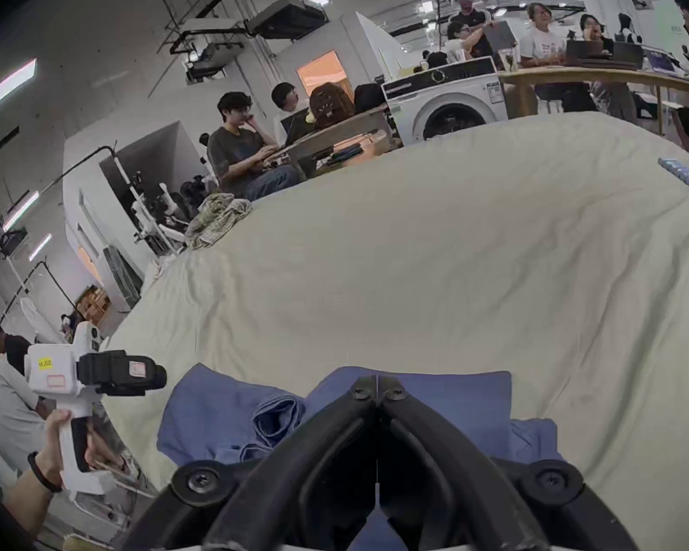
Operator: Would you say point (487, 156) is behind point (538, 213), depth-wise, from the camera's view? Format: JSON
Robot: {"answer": true}
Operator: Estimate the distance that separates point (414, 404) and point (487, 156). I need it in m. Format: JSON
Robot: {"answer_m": 0.604}
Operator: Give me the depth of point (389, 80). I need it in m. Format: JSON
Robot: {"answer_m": 1.004}
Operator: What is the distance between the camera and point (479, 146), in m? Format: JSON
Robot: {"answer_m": 0.558}
